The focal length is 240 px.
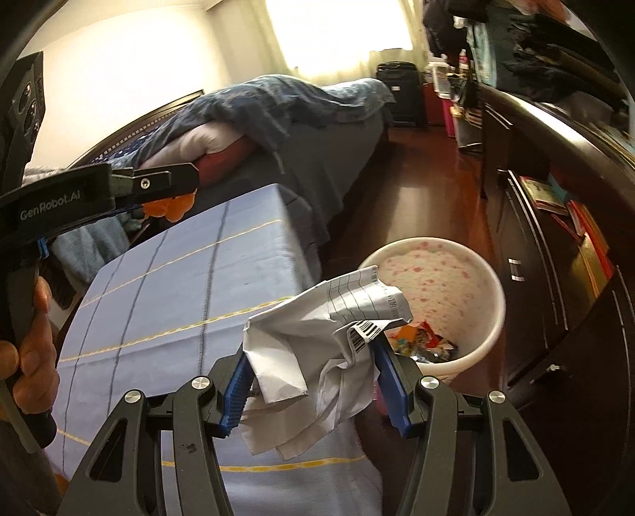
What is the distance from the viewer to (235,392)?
0.251 feet

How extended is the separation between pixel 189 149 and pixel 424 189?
118.8 cm

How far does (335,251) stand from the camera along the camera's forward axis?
102.6cm

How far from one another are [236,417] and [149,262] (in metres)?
0.44

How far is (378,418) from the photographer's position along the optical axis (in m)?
0.51

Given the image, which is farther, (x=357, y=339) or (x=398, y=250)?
(x=398, y=250)

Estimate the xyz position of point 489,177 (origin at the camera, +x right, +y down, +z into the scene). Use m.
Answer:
(0.799, -0.436, 0.830)

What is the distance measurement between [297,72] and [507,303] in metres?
3.16

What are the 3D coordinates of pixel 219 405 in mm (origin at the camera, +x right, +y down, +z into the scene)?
(-31, 44, 68)

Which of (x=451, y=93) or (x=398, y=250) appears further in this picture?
(x=451, y=93)

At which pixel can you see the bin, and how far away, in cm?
[492,329], 22.5 cm

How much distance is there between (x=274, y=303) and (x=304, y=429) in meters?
0.15

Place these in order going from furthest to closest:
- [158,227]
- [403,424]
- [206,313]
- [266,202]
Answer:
1. [158,227]
2. [266,202]
3. [206,313]
4. [403,424]

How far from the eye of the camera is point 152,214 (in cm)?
13.1

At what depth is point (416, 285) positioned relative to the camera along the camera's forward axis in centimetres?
42.3

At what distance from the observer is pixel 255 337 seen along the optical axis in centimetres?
10.2

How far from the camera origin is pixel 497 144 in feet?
2.01

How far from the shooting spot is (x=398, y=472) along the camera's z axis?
395mm
